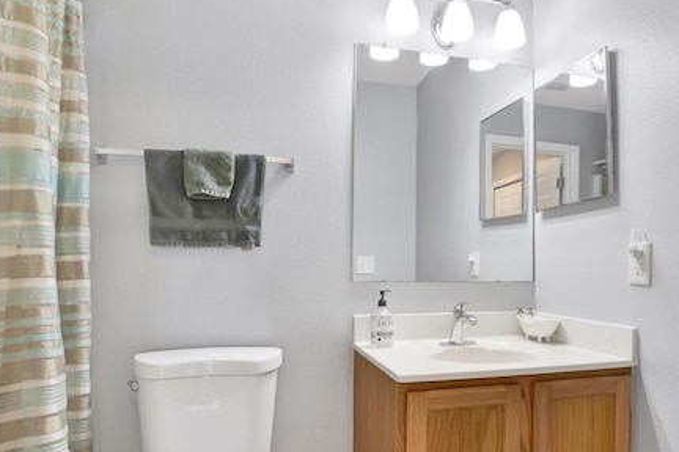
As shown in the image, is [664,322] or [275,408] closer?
[664,322]

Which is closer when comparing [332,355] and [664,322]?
[664,322]

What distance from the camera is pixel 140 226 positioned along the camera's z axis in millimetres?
1761

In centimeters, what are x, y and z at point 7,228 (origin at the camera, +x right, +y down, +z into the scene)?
(-79, 1, 126)

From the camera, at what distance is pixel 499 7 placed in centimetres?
208

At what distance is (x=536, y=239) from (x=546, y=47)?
2.61 ft

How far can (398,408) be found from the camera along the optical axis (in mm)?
1266

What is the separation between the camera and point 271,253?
5.94ft

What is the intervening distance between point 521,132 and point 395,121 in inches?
21.7

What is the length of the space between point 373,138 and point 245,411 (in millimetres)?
1090

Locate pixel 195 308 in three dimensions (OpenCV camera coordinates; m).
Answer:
(-0.50, 0.30, 1.75)

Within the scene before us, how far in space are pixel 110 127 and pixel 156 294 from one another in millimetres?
590

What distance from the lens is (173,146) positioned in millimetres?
1803

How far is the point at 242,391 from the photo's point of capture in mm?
1560

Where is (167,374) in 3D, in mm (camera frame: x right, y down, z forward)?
(-525, 463, 1527)

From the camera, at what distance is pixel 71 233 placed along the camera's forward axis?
1.55 metres

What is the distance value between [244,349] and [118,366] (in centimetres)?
43

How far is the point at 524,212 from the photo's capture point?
1.97 meters

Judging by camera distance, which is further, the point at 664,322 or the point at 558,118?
the point at 558,118

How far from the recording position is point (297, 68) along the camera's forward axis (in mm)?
1892

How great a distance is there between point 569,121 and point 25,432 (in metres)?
1.90
